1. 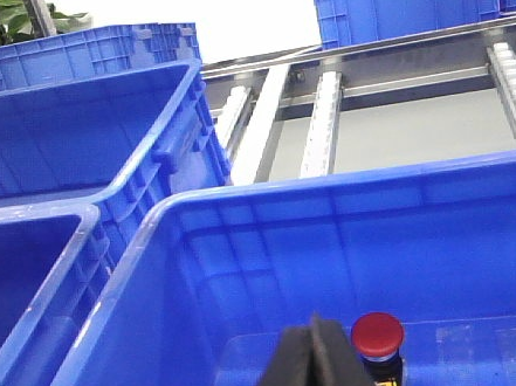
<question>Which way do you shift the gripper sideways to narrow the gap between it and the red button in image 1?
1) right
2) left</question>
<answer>1</answer>
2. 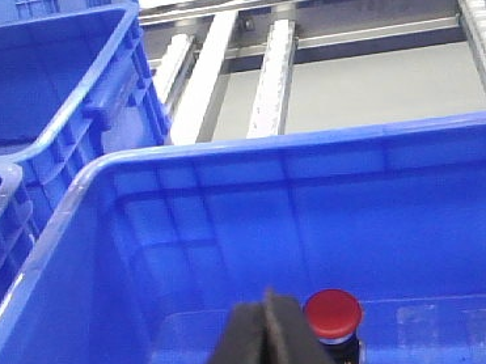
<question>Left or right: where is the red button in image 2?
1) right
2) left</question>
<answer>1</answer>
